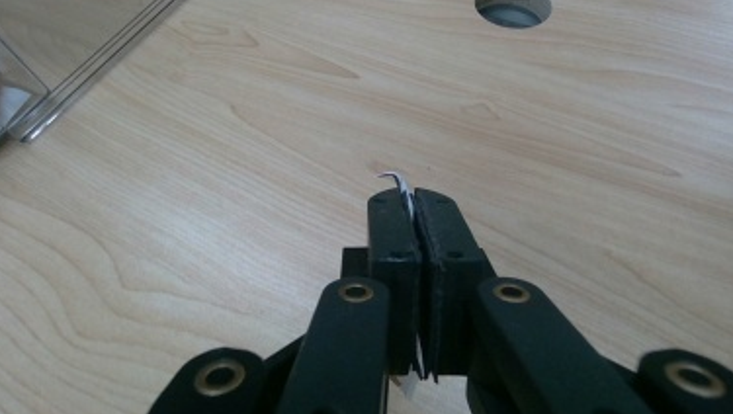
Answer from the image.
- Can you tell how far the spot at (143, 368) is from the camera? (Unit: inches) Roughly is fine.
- around 7 in
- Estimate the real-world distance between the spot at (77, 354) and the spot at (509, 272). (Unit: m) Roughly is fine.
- around 0.19 m
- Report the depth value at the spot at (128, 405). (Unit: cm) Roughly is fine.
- around 17 cm
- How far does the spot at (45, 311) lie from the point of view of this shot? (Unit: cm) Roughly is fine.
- around 19 cm
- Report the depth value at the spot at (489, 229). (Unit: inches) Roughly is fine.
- around 8 in
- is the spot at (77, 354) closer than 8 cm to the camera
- no
